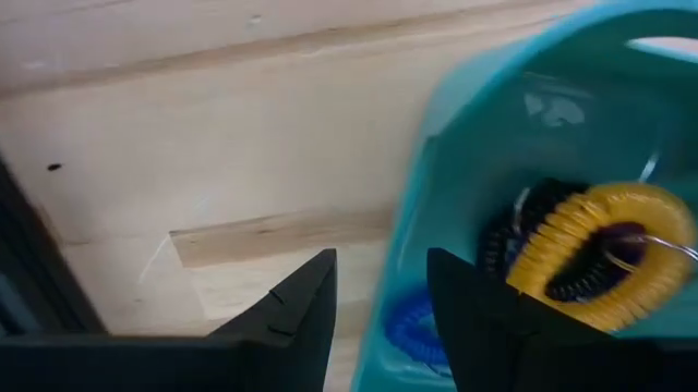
Q1. distance camera the teal wall located at (436, 154)
a) 0.110 metres
b) 0.178 metres
A1. a

Q2. Say the depth of the spot at (665, 272).
a) 0.050 metres
b) 0.099 metres
A2. b

Q3. 0.093 metres: is the spot at (21, 176) farther than that from the camera?
a) No
b) Yes
A3. b

